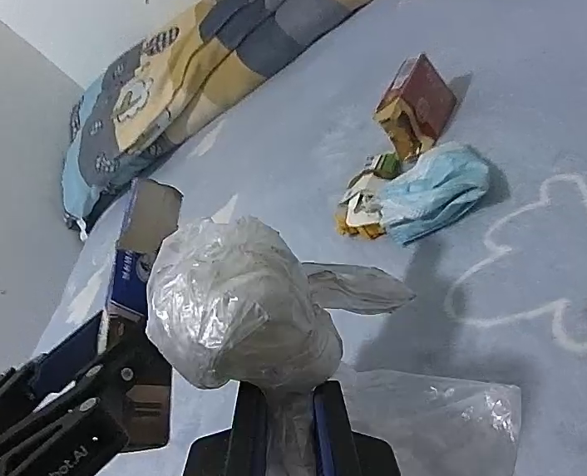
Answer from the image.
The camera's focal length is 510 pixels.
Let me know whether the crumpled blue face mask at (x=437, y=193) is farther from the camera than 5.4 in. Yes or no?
Yes.
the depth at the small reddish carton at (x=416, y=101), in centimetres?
40 cm.
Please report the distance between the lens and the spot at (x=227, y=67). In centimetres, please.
89 cm.
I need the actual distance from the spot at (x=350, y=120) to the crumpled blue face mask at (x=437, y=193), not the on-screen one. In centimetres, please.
25 cm.
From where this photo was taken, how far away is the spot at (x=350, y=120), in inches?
22 in.
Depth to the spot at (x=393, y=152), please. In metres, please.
0.42 m.
